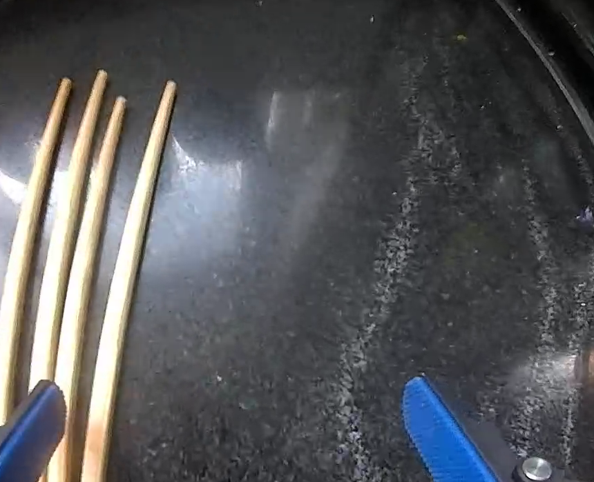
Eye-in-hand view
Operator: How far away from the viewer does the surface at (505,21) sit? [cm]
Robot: 19.9 cm.
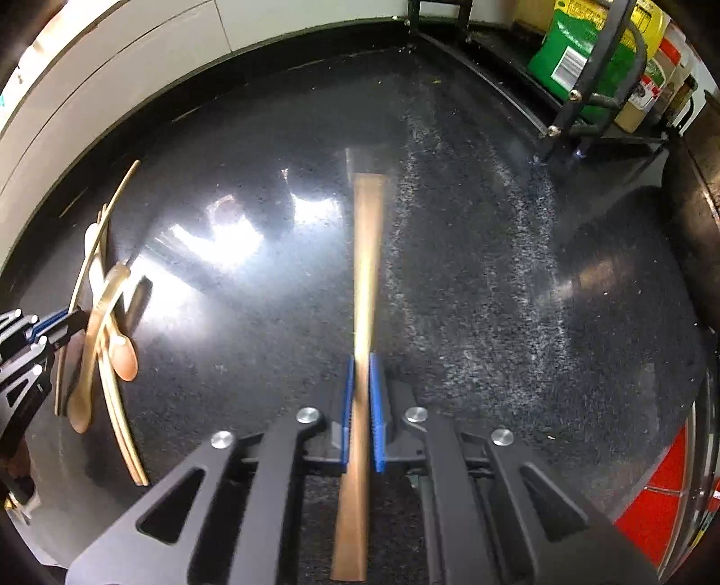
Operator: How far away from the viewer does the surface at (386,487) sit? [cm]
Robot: 11.1 cm.
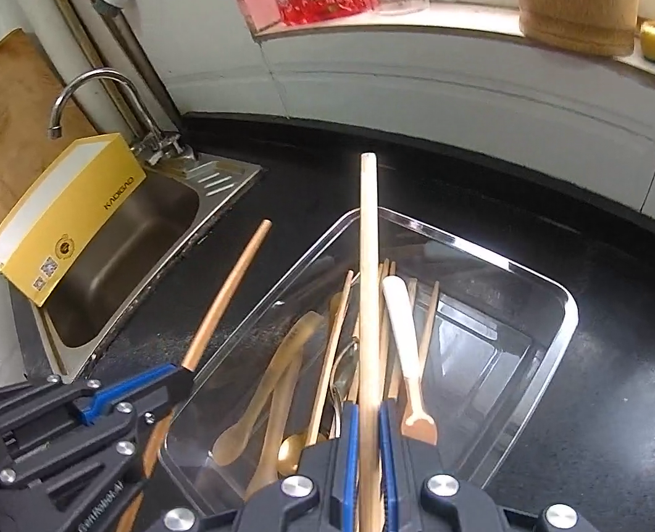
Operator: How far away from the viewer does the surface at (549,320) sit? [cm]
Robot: 23.3 cm.
